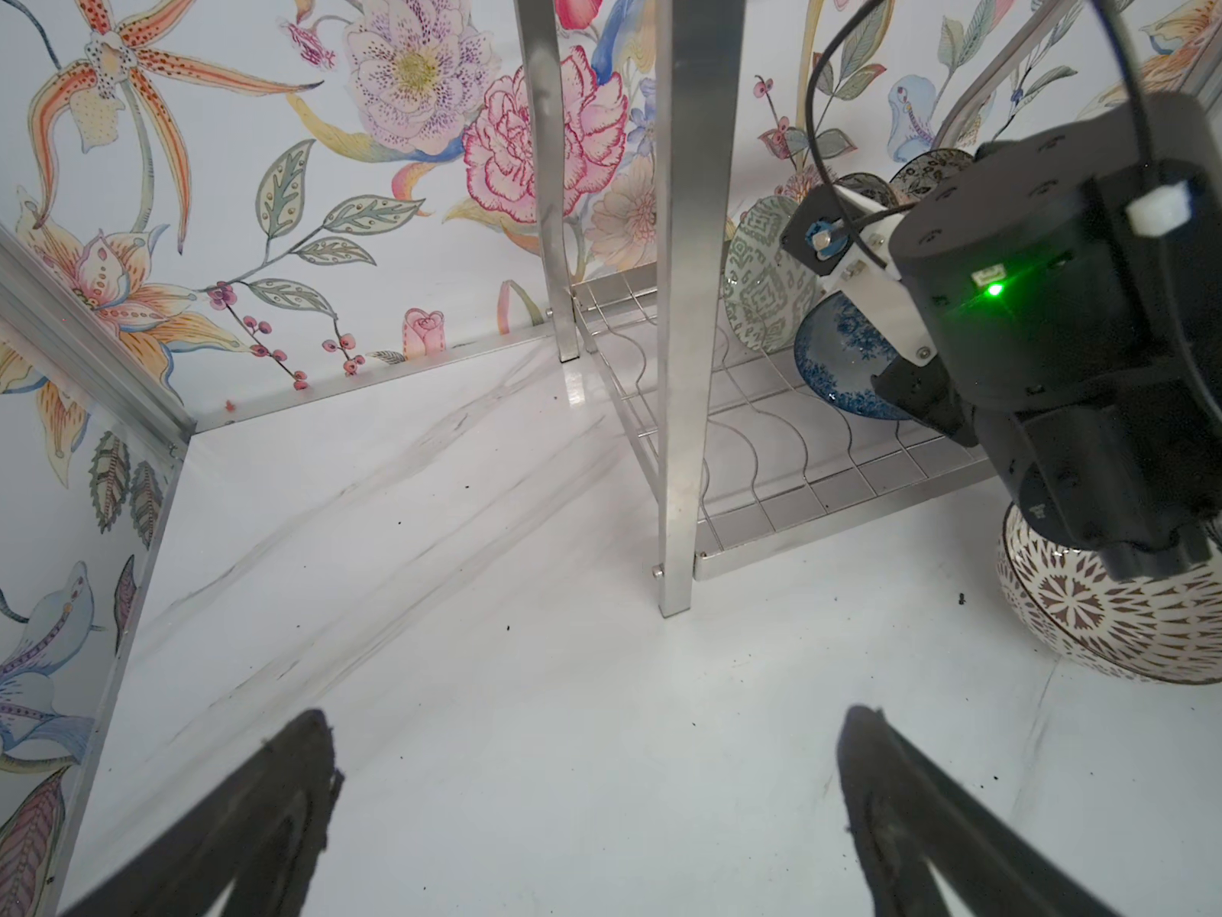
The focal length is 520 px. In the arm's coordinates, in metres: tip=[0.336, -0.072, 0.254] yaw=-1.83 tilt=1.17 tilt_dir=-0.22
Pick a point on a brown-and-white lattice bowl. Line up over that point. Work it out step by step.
Brown-and-white lattice bowl: at (1131, 627)
Where the gripper would land: (632, 855)
Error right in the picture ≈ 0.303 m
Error up in the picture ≈ 0.093 m
Picture right, in the arm's axes = (cos(yaw), sin(yaw)) = (cos(-1.83), sin(-1.83)) = (-0.256, -0.967)
Picture up, in the arm's axes = (-sin(yaw), cos(yaw)) = (0.967, -0.256)
Move = error right × picture right + error up × picture up = 0.303 × (-0.256, -0.967) + 0.093 × (0.967, -0.256) = (0.012, -0.317) m
New position = tip + move = (0.336, -0.072) + (0.012, -0.317) = (0.348, -0.389) m
Length of the move = √(0.012² + (-0.317)²) = 0.317 m
Lined up already (within 0.02 m)? 0.317 ≥ 0.02, so no
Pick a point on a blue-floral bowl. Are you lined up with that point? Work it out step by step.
Blue-floral bowl: at (841, 365)
Where the gripper would land: (632, 855)
Error right in the picture ≈ 0.182 m
Error up in the picture ≈ 0.274 m
Picture right, in the arm's axes = (cos(yaw), sin(yaw)) = (cos(-1.83), sin(-1.83)) = (-0.256, -0.967)
Picture up, in the arm's axes = (-sin(yaw), cos(yaw)) = (0.967, -0.256)
Move = error right × picture right + error up × picture up = 0.182 × (-0.256, -0.967) + 0.274 × (0.967, -0.256) = (0.218, -0.246) m
New position = tip + move = (0.336, -0.072) + (0.218, -0.246) = (0.554, -0.318) m
Length of the move = √(0.218² + (-0.246)²) = 0.329 m
Lined up (within 0.02 m)? 0.329 ≥ 0.02, so no
